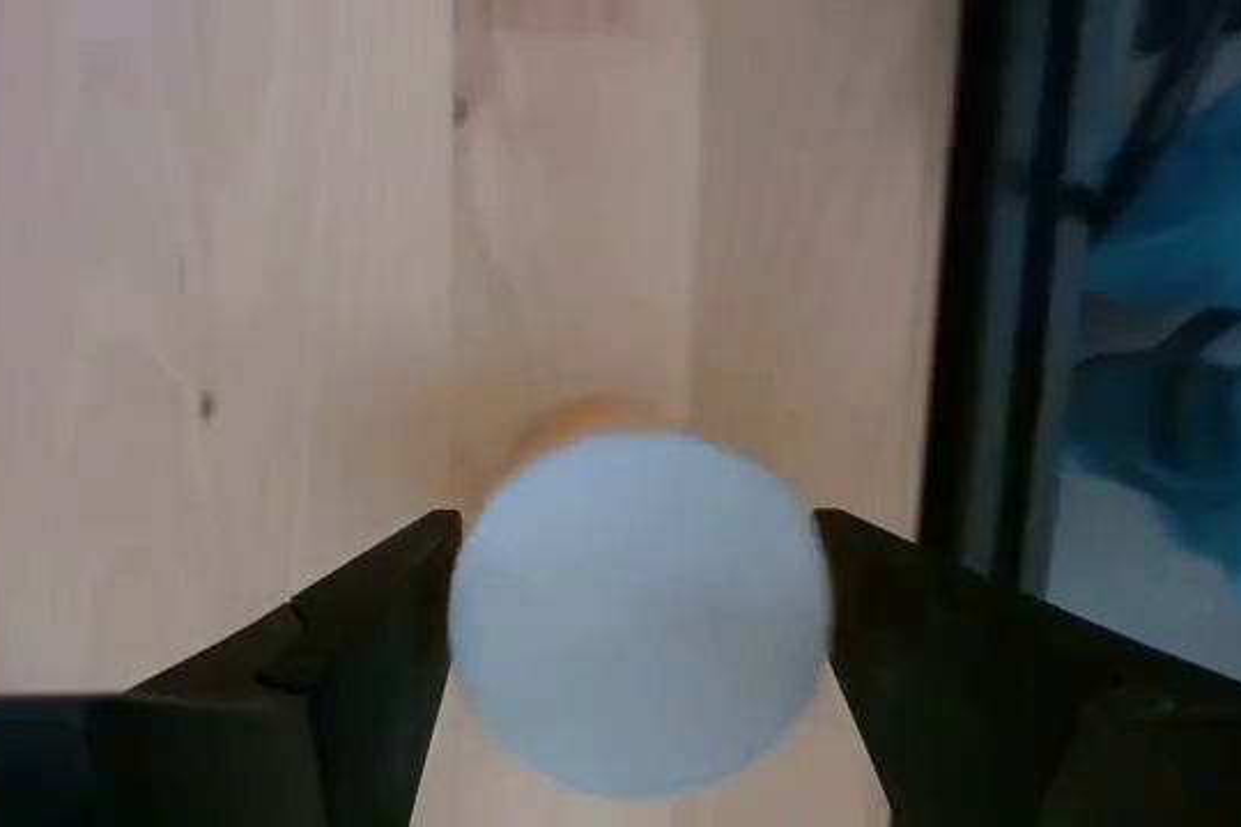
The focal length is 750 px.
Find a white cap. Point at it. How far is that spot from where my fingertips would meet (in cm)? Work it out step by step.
Where the fingertips would meet: at (632, 550), depth ≈ 11.0 cm
White cap: at (637, 607), depth ≈ 8.3 cm
Ahead = object depth − fingertip depth = 8.3 − 11.0 = -2.7 cm
Right of the fingertips ≈ -0.2 cm
Down from the fingertips ≈ 0.2 cm
Total distance = √(ahead² + right² + down²) = √((-2.7)² + (-0.2)² + 0.2²) = 2.7 cm
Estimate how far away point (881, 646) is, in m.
0.08
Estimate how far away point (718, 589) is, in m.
0.08
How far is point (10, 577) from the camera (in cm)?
15.0
